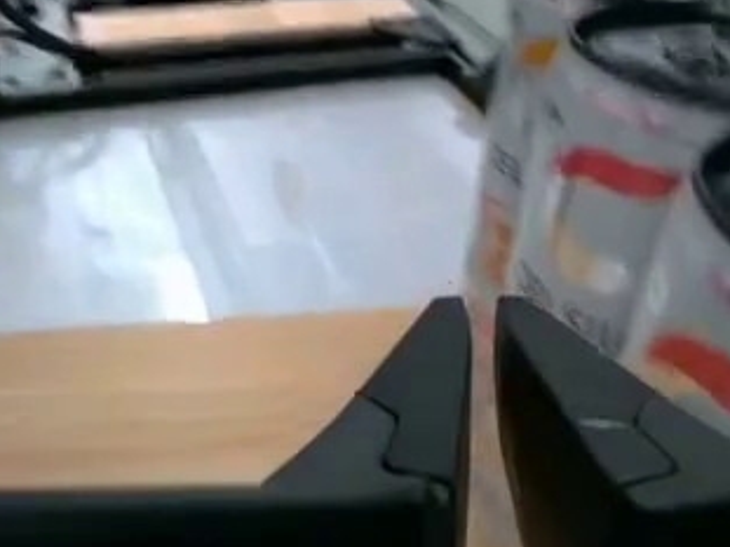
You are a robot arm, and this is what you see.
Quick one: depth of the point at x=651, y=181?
The distance between the camera and the point at x=651, y=181 comes out to 14.1 centimetres.
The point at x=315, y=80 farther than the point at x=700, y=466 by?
Relative to the point at x=700, y=466, the point at x=315, y=80 is further back by 51.0 centimetres.
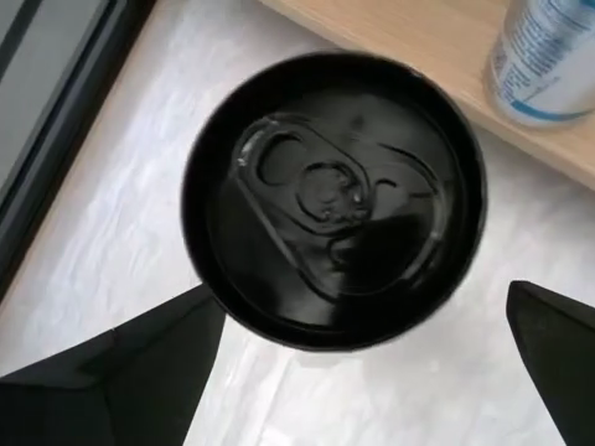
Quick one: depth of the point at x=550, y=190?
The distance between the camera and the point at x=550, y=190 comes out to 20.8 centimetres.
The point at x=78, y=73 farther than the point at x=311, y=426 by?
Relative to the point at x=311, y=426, the point at x=78, y=73 is further back by 5.7 centimetres.
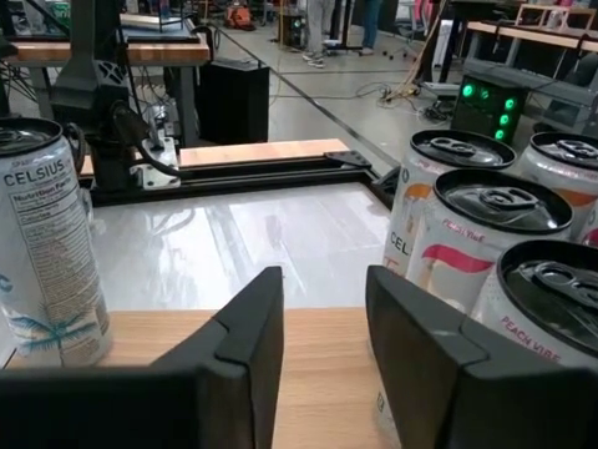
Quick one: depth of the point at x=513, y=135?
The distance between the camera and the point at x=513, y=135 comes out to 283.1 centimetres.
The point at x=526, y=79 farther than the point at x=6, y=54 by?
Relative to the point at x=6, y=54, the point at x=526, y=79 is further back by 238.8 centimetres.
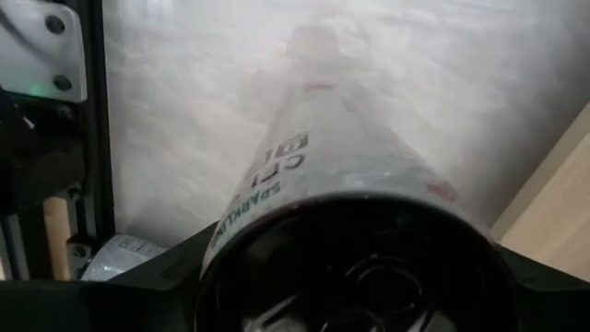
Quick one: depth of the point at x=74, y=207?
The distance between the camera and the point at x=74, y=207 comes out to 20.5 centimetres.
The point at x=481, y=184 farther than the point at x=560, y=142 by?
Relative to the point at x=560, y=142, the point at x=481, y=184 is further back by 5.1 centimetres.
